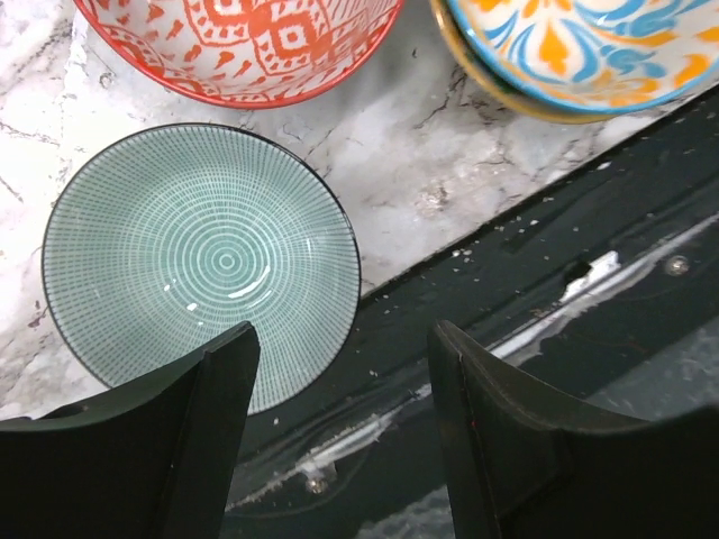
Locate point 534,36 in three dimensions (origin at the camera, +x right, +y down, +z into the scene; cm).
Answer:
(7.4, -10.4, 18.9)

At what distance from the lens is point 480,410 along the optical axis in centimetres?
8.5

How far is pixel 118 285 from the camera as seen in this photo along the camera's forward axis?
179 mm

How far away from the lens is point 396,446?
25.3 centimetres

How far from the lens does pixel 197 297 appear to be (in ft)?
0.666

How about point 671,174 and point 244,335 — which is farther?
point 671,174

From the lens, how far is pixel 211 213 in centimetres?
19.6

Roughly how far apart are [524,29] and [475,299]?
0.131 m

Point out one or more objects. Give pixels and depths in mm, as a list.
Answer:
- red-pink bowl (242, 46): 183 mm
- teal bowl (203, 264): 202 mm
- black frame rail (539, 292): 246 mm

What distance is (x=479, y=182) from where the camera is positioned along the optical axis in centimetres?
22.7

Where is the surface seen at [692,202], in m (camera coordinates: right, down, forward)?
(0.186, -0.041, 0.246)

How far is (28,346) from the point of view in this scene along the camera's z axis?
8.36 inches

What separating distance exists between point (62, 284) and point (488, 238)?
193 mm

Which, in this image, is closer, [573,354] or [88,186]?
[88,186]

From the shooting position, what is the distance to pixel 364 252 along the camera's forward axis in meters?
0.226

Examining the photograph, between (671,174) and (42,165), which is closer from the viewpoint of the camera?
(42,165)

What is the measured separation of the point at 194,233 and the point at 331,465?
0.491 ft

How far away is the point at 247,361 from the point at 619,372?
9.12 inches
